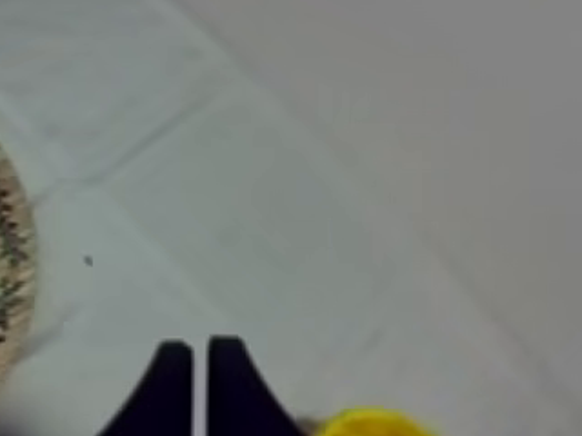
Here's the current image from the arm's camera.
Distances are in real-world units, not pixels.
range point (79,95) to point (408,240) ... 12.1 inches
distance camera to point (230,164) ... 22.3 inches
distance from point (568,426) to point (230,164) ... 16.0 inches
